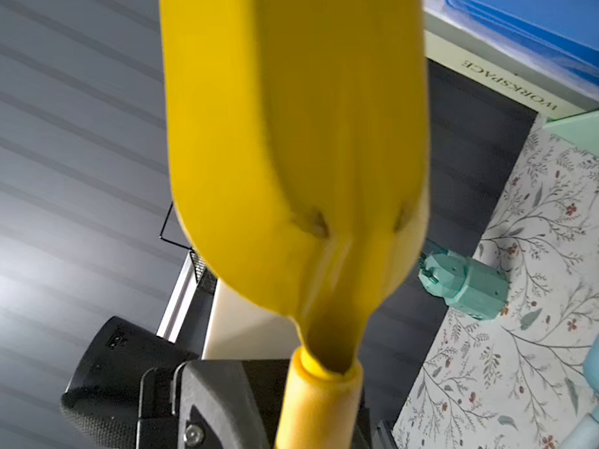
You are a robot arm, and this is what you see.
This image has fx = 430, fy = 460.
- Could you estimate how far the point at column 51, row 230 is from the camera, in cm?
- 63.1 cm
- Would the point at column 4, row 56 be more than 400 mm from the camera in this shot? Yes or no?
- yes
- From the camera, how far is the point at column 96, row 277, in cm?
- 64.2 cm
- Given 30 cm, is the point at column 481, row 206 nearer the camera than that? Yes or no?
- no
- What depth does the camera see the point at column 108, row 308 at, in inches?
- 25.5 in
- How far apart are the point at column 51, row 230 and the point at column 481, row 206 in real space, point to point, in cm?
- 63.0 cm
